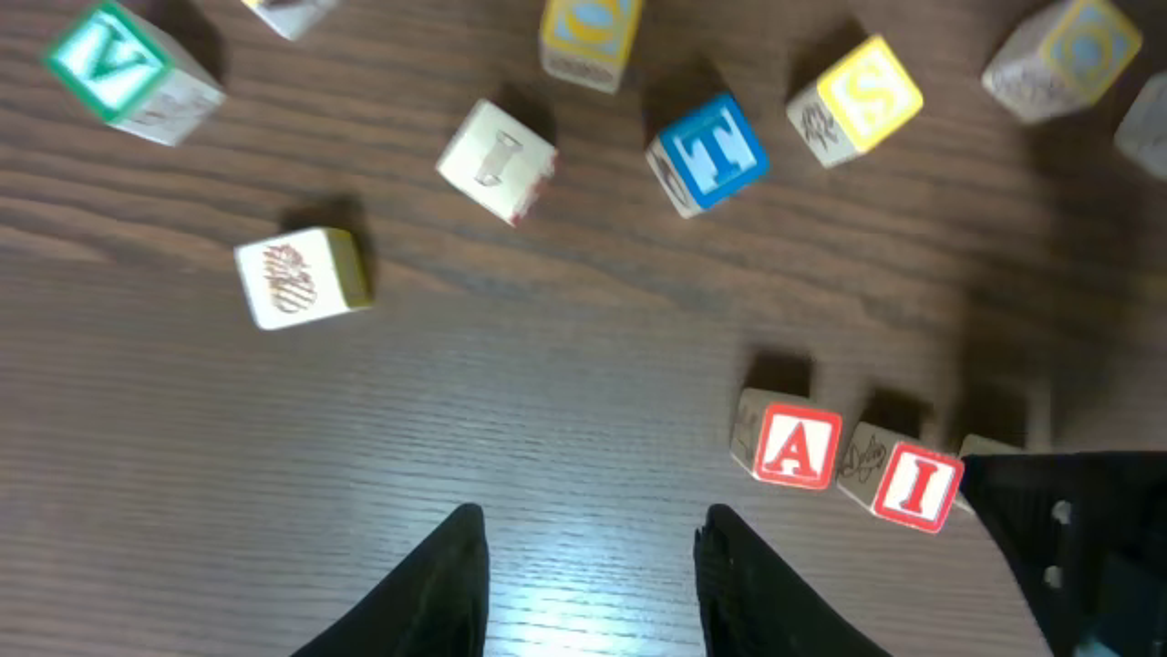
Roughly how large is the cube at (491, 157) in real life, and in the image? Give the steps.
True size: about 3.4 cm
Edges: (456, 133), (539, 190)
Size in pixels = sqrt((539 - 456)^2 + (190 - 133)^2) = 101 px
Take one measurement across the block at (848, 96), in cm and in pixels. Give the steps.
True size: about 3.1 cm
Edges: (828, 69), (881, 139)
Size in pixels = sqrt((881 - 828)^2 + (139 - 69)^2) = 88 px
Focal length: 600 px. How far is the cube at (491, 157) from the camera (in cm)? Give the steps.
Depth = focal length * true size / size in pixels = 600 * 3.4 / 101 = 20.2 cm
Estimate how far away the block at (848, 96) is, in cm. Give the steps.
Depth = focal length * true size / size in pixels = 600 * 3.1 / 88 = 21.1 cm
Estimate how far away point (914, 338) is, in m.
0.250
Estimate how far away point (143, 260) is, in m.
0.228
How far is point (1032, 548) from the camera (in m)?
0.198
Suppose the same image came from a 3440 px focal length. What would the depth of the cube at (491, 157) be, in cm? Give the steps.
Depth = focal length * true size / size in pixels = 3440 * 3.4 / 101 = 115.8 cm
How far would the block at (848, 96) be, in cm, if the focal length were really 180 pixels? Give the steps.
Depth = focal length * true size / size in pixels = 180 * 3.1 / 88 = 6.3 cm
